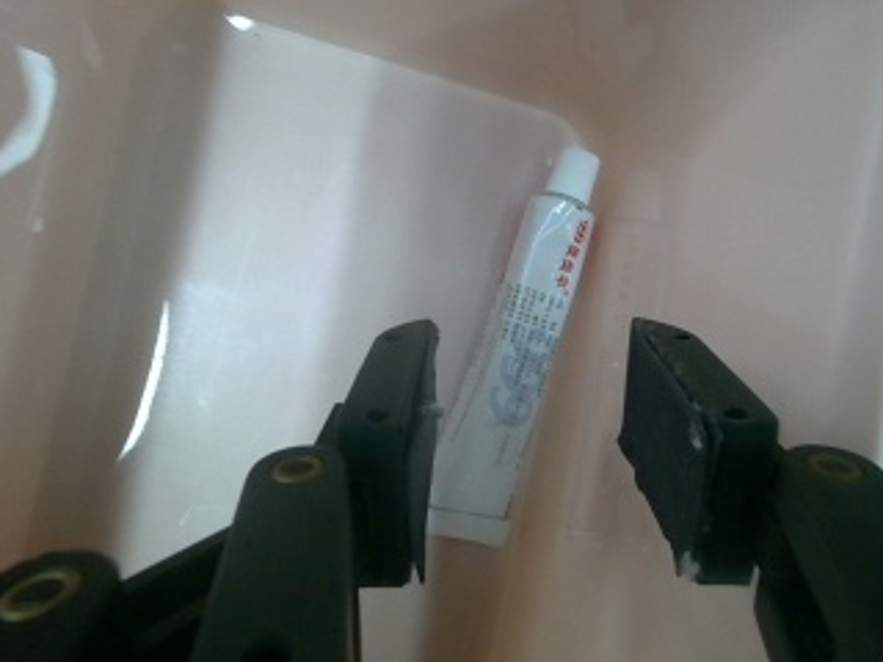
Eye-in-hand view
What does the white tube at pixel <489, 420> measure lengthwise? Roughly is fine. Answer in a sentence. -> The physical length of the white tube at pixel <489, 420> comes to roughly 13 cm.
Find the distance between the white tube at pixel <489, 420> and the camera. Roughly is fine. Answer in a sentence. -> From where the picture was taken, the white tube at pixel <489, 420> is about 19 cm away.
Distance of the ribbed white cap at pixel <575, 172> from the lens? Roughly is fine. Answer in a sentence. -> Looking through the camera, the ribbed white cap at pixel <575, 172> is about 19 cm away.
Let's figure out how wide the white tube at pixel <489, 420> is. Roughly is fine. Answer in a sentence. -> Width-wise, the white tube at pixel <489, 420> comes in at 2 cm.
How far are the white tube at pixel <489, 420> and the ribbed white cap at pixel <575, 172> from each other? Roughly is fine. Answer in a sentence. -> The distance separating the white tube at pixel <489, 420> and the ribbed white cap at pixel <575, 172> is roughly 8 cm.
